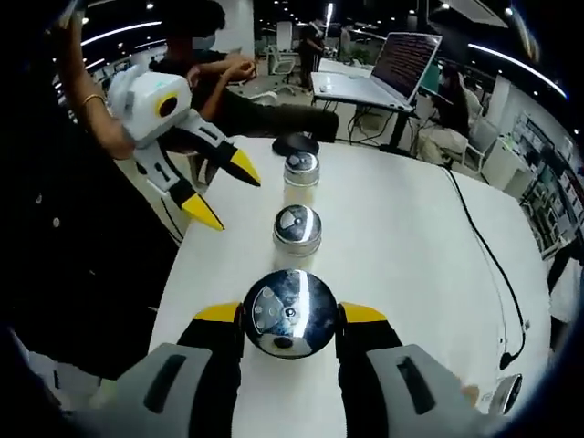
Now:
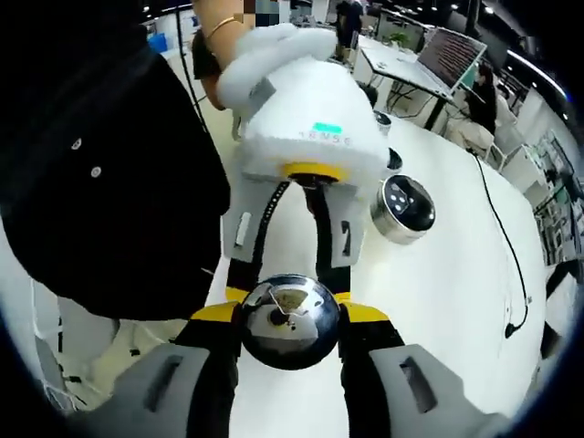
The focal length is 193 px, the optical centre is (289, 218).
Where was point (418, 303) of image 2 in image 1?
hidden
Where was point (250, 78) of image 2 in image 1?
moved
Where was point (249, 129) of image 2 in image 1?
moved
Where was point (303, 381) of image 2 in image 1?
out of view
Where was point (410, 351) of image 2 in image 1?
on the gripper
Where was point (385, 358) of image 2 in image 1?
on the gripper
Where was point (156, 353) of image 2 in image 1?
on the gripper
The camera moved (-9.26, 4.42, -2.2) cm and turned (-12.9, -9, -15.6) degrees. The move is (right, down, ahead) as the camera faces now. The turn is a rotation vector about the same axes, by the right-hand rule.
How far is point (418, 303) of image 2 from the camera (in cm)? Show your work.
Same point in image 1: hidden, so can't triangulate
Estimated depth ≈ 19.9 cm
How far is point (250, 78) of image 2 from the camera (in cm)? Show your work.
Same point in image 1: it moved, so can't triangulate
Estimated depth ≈ 6.0 cm
